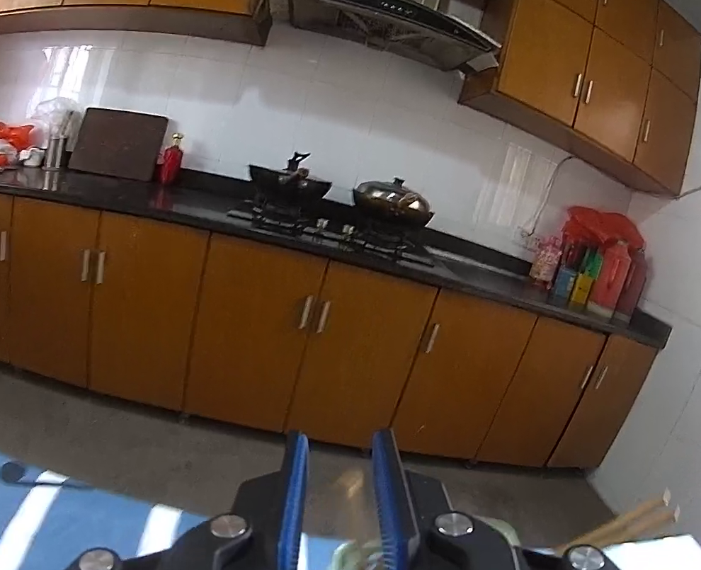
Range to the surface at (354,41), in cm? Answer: 164.0 cm
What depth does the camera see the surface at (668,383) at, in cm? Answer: 147.1 cm
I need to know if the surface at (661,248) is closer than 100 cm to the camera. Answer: nope
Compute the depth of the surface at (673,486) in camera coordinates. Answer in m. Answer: 1.252 m
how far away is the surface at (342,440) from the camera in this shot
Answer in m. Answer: 1.510 m
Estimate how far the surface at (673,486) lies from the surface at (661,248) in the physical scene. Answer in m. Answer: 1.090 m
